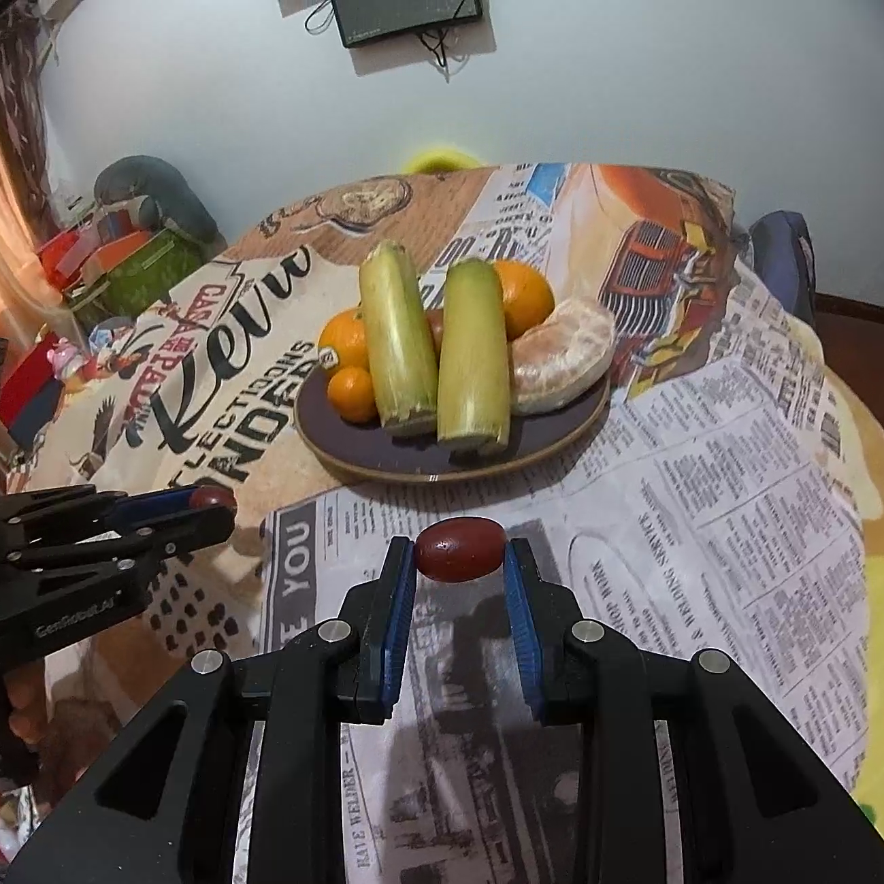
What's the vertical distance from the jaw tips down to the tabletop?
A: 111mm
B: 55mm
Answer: B
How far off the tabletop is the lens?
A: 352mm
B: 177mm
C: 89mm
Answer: B
